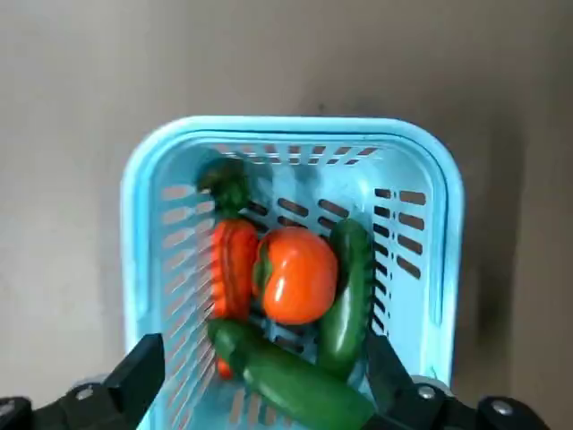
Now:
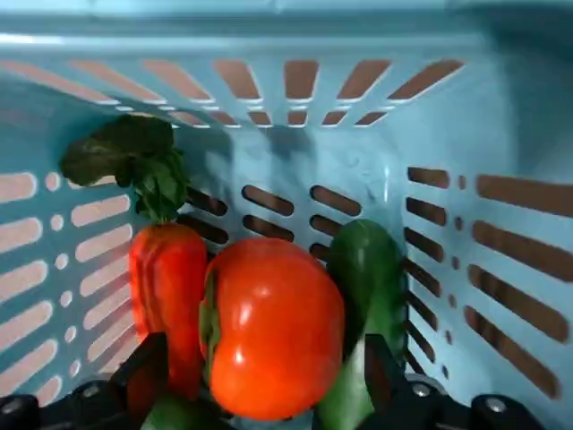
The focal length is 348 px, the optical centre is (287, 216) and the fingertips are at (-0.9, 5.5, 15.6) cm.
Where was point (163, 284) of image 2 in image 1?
[236, 251]
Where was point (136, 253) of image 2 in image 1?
[220, 233]
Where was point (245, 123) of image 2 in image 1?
[285, 162]
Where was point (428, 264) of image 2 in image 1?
[383, 241]
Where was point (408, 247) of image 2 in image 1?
[374, 234]
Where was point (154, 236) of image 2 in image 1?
[229, 225]
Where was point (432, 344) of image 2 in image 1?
[385, 284]
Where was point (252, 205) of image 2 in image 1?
[283, 210]
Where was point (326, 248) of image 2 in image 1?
[327, 237]
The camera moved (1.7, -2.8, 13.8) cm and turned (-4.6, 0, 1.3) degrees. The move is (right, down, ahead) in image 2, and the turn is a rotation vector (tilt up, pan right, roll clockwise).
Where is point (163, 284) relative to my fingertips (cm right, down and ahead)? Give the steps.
Same point in image 1: (236, 251)
Lens distortion: small
With the camera's turn undone = (236, 251) rotated by (4.6, 0, -1.3) degrees = (237, 224)
Parallax in x = 237 - 163 = 74 px
Pixels from centre = 237 - 287 = -50 px
Depth = (focal length × move right - pixels from centre × move ahead) / parallax = (348 × 1.7 - (-50) × 13.8) / 74 = (591.6 - (-690)) / 74 = 1281.6 / 74 = 17.3 cm
Right of the camera = (x - centre x) × depth / focal length = (163 - 287) × 17.3 / 348 = -6.2 cm
Down from the camera = (y - centre y) × depth / focal length = (284 - 216) × 17.3 / 348 = 3.4 cm
From the fingertips = (right, down, depth) - fingertips = (-6.2, 3.4, 17.3) - (-0.9, 5.5, 15.6) = (-5.3, -2.1, 1.7) cm
Would closing now pinch that exact spot? no
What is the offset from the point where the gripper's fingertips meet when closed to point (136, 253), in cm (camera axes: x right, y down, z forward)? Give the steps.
Same point in image 1: (220, 233)
Lens distortion: small
With the camera's turn undone = (220, 233) rotated by (4.6, 0, -1.3) degrees = (220, 207)
Parallax in x = 220 - 136 = 84 px
Pixels from centre = 220 - 287 = -67 px
Depth = (focal length × move right - pixels from centre × move ahead) / parallax = (348 × 1.7 - (-67) × 13.8) / 84 = (591.6 - (-924.6)) / 84 = 1516.2 / 84 = 18.1 cm
Right of the camera = (x - centre x) × depth / focal length = (136 - 287) × 18.1 / 348 = -7.9 cm
Down from the camera = (y - centre y) × depth / focal length = (253 - 216) × 18.1 / 348 = 1.9 cm
From the fingertips = (right, down, depth) - fingertips = (-7.9, 1.9, 18.1) - (-0.9, 5.5, 15.6) = (-7.0, -3.6, 2.5) cm
Would closing now pinch that exact spot? no
